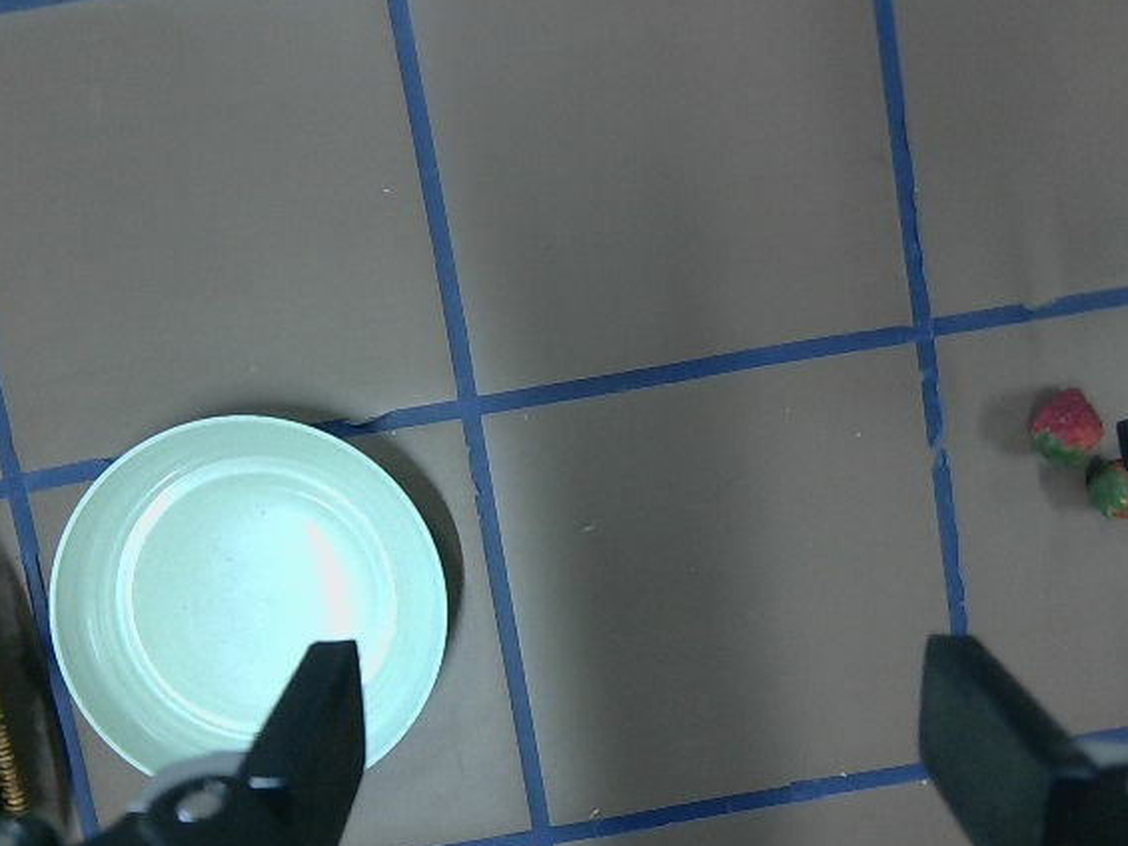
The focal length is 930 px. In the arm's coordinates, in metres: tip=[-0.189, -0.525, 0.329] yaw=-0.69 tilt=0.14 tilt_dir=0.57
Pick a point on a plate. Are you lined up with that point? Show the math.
Plate: pixel (244, 539)
Spot straight below the gripper: (584, 468)
Offset right in the picture ~ -0.169 m
Offset up in the picture ~ -0.032 m
Picture right, in the arm's axes = (cos(yaw), sin(yaw)) = (cos(-0.69), sin(-0.69)) = (0.771, -0.637)
Picture up, in the arm's axes = (-sin(yaw), cos(yaw)) = (0.637, 0.771)
Move = offset right * picture right + offset up * picture up = -0.169 * (0.771, -0.637) + (-0.032) * (0.637, 0.771) = (-0.151, 0.083) m
Goal = tip + move = (-0.189, -0.525) + (-0.151, 0.083) = (-0.340, -0.442) m
Length of the move = sqrt((-0.151)**2 + 0.083**2) = 0.172 m
Lined up (within 0.02 m)? 0.172 >= 0.02, so no
